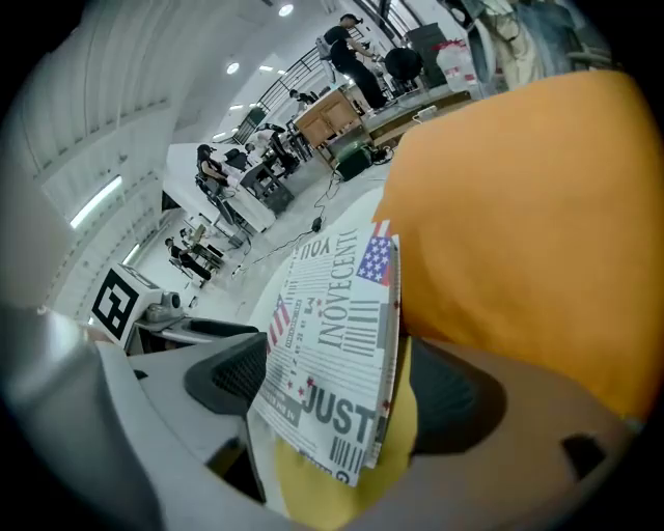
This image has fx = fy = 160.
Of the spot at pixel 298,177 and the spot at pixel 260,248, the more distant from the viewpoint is the spot at pixel 298,177.
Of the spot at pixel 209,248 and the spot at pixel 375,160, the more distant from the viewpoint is the spot at pixel 209,248.
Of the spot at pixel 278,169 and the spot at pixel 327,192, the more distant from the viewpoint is the spot at pixel 278,169.
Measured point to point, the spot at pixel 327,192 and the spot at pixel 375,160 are 0.51 meters apart.
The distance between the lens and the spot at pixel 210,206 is 2.92 meters.
